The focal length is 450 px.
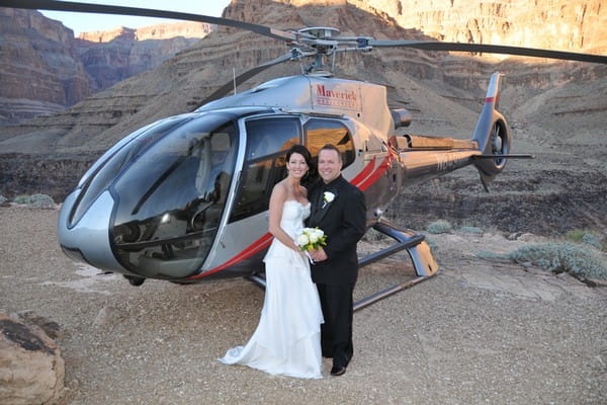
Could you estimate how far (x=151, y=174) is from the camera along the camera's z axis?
3.62 metres

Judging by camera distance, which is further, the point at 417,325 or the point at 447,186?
the point at 447,186

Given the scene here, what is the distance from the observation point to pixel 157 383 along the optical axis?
3.35m

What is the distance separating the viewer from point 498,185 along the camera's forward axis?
34094 mm

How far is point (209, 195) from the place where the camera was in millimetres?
3730

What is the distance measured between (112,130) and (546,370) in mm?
74364

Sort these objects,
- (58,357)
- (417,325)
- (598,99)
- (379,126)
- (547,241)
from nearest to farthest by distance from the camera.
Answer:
(58,357) → (417,325) → (379,126) → (547,241) → (598,99)

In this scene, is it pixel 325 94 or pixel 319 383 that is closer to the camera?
pixel 319 383

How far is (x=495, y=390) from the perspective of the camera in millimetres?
3475

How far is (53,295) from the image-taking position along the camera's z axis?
18.1 ft

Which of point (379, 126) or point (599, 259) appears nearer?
point (379, 126)

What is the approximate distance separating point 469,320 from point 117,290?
4.30 meters

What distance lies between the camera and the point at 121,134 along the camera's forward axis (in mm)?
66812

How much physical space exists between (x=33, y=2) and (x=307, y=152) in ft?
6.91

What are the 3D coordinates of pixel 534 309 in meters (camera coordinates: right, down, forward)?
(2.71, 1.25, 5.30)

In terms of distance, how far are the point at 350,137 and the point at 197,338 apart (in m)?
2.69

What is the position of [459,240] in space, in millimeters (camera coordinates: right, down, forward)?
(3549, 861, 10250)

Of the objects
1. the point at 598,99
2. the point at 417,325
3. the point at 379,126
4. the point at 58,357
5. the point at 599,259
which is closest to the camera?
the point at 58,357

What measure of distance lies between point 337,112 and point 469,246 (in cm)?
558

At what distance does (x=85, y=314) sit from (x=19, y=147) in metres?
75.2

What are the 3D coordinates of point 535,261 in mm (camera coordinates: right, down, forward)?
(3848, 981, 7480)

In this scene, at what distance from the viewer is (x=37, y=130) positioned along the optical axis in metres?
77.7

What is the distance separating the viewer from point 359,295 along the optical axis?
5.67 m
